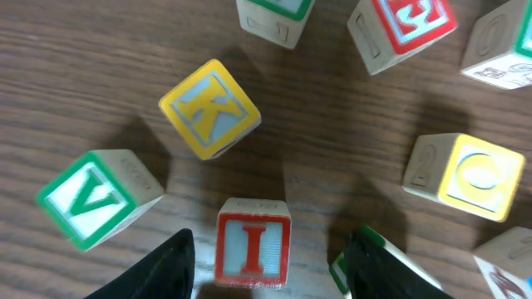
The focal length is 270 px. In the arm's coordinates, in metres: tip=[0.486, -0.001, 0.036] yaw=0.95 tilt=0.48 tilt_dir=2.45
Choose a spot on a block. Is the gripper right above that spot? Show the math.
Block: at (211, 112)
Where the gripper would land: (264, 235)
Error right in the image: about -0.021 m
Error up in the image: about 0.049 m
Image right, in the arm's axes = (cos(yaw), sin(yaw)) = (cos(0.95), sin(0.95)) = (0.582, 0.813)
Image up, in the arm's axes = (-sin(yaw), cos(yaw)) = (-0.813, 0.582)
Move = error right * image right + error up * image up = -0.021 * (0.582, 0.813) + 0.049 * (-0.813, 0.582) = (-0.052, 0.011) m
Target = tip + move = (0.486, -0.001) + (-0.052, 0.011) = (0.434, 0.010) m
Length of the move = sqrt((-0.052)^2 + 0.011^2) = 0.053 m
Lined up (within 0.02 m)? 0.053 >= 0.02, so no
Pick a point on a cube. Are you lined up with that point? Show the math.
Cube: at (462, 174)
Where the gripper would land: (264, 235)
Error right in the image: about 0.081 m
Error up in the image: about 0.025 m
Image right, in the arm's axes = (cos(yaw), sin(yaw)) = (cos(0.95), sin(0.95)) = (0.582, 0.813)
Image up, in the arm's axes = (-sin(yaw), cos(yaw)) = (-0.813, 0.582)
Move = error right * image right + error up * image up = 0.081 * (0.582, 0.813) + 0.025 * (-0.813, 0.582) = (0.027, 0.080) m
Target = tip + move = (0.486, -0.001) + (0.027, 0.080) = (0.513, 0.079) m
Length of the move = sqrt(0.027^2 + 0.080^2) = 0.084 m
Lined up (within 0.02 m)? 0.084 >= 0.02, so no
